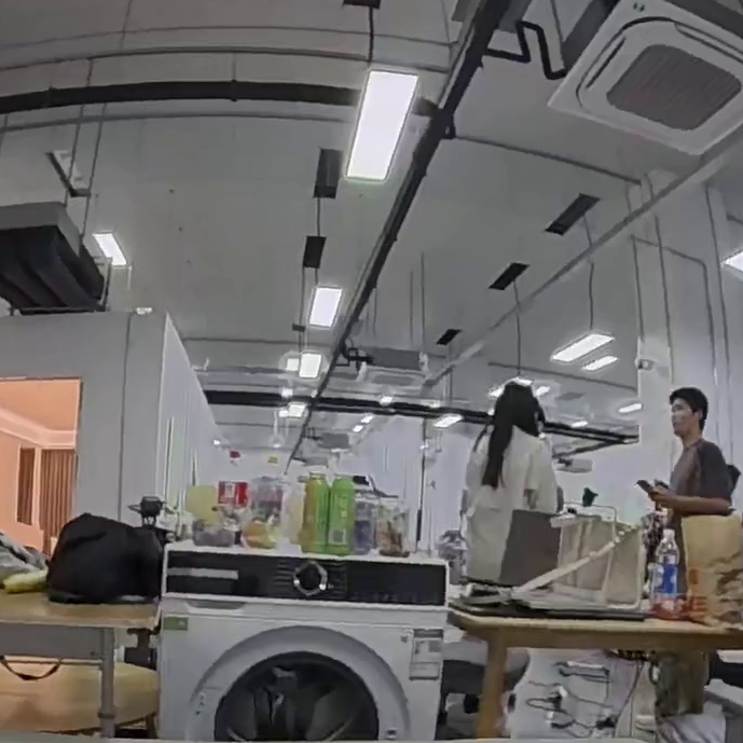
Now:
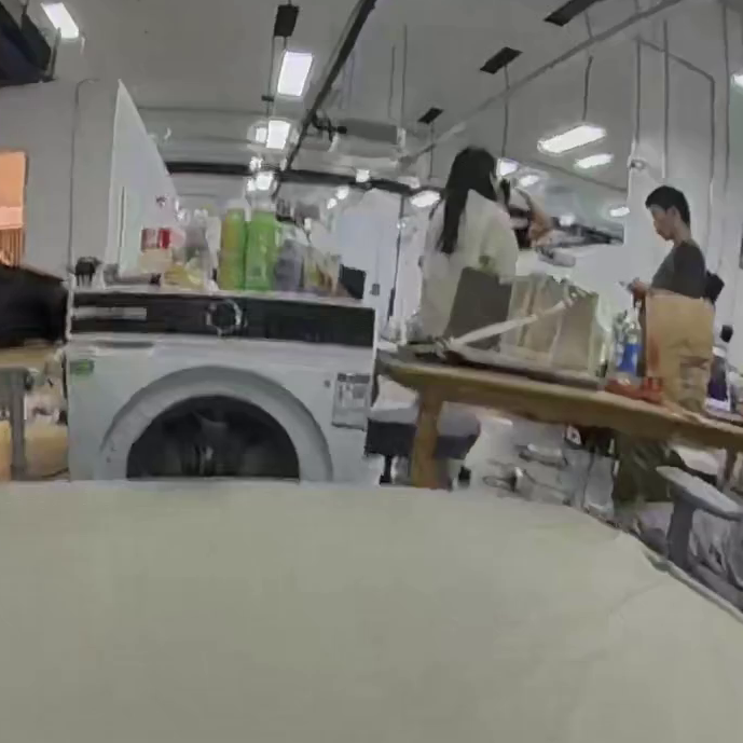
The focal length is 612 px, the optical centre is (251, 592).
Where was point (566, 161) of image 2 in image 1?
[576, 367]
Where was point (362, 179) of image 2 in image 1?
[386, 404]
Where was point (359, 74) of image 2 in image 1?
[383, 303]
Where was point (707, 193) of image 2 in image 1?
[712, 379]
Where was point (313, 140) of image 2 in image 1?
[342, 369]
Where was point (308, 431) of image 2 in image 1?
[387, 684]
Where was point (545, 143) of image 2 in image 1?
[557, 355]
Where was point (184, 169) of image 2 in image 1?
[222, 399]
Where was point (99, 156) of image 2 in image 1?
[148, 388]
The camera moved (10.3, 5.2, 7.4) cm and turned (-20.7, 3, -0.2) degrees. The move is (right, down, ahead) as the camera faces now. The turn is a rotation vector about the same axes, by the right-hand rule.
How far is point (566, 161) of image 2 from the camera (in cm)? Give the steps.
Match in image 1: (576, 367)
Lens distortion: too large to triangulate
Estimated depth ~ 575.9 cm
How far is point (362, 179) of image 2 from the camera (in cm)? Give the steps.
Match in image 1: (386, 404)
Lens distortion: too large to triangulate
Estimated depth ~ 664.5 cm
